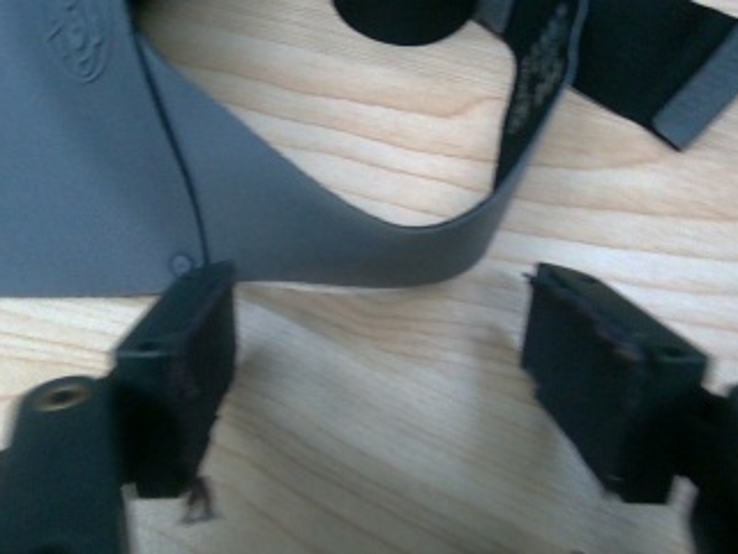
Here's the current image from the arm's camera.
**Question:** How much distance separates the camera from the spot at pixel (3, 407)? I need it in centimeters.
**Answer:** The spot at pixel (3, 407) sits about 10.0 cm away.

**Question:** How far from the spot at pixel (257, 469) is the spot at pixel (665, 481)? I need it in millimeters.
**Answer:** ~69 mm

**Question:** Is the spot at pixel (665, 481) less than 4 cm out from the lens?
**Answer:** no

